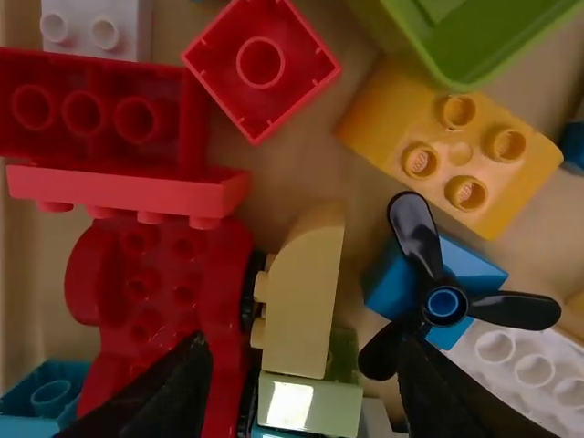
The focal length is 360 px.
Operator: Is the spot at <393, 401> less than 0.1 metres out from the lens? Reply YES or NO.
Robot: NO.
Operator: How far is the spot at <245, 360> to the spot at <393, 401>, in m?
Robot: About 0.068 metres.
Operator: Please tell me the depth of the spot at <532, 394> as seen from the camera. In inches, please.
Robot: About 4.8 inches.
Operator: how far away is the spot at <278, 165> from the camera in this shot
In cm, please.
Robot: About 12.7 centimetres.
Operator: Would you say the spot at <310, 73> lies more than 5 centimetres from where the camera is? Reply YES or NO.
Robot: YES.
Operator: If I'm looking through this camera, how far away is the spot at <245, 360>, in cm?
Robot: About 12.4 centimetres.
